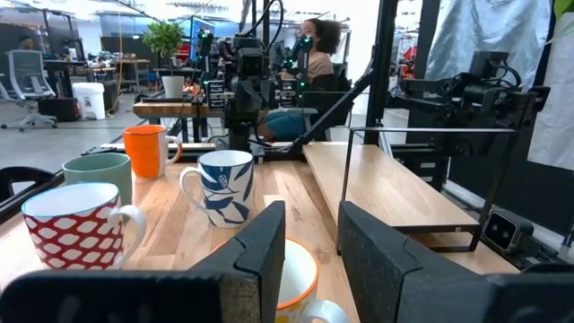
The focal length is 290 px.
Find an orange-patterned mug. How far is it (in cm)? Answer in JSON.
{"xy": [146, 140], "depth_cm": 59.9}
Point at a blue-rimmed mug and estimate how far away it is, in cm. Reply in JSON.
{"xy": [224, 170], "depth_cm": 41.4}
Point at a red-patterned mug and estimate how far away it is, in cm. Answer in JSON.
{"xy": [73, 213], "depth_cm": 27.3}
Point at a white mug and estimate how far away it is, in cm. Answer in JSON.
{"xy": [300, 306], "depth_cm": 18.3}
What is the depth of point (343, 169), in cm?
59.9
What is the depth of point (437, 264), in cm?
6.2
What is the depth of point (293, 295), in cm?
19.2
